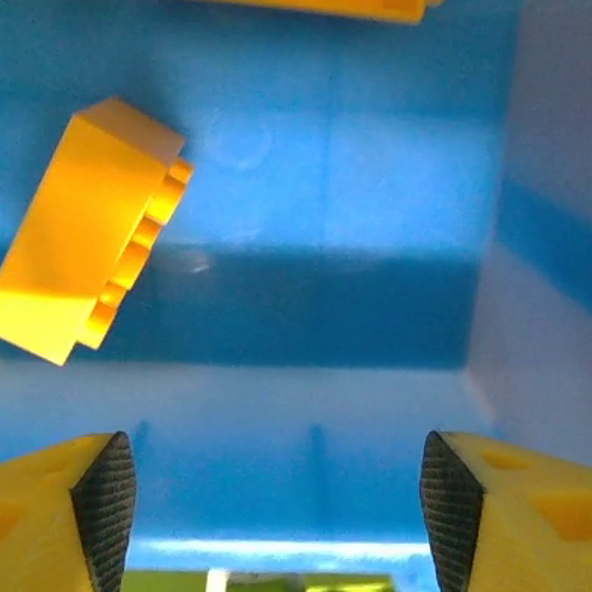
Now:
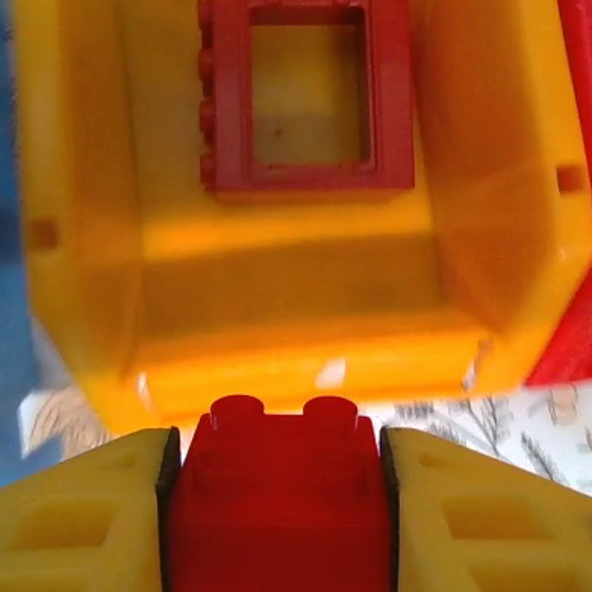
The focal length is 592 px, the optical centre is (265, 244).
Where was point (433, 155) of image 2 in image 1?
out of view
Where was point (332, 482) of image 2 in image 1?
moved
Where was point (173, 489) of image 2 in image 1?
on the gripper
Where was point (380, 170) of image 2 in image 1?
out of view
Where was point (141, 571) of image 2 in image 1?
on the gripper
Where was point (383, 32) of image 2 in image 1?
out of view
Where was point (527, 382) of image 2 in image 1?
out of view
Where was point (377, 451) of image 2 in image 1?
on the gripper
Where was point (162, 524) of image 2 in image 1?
on the gripper
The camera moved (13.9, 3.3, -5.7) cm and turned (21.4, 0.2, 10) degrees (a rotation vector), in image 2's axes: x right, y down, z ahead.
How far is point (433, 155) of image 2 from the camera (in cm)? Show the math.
Match in image 1: out of view, so can't triangulate
Estimated depth ≈ 18.8 cm
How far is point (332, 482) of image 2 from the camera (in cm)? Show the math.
Match in image 1: it moved, so can't triangulate
Estimated depth ≈ 7.3 cm
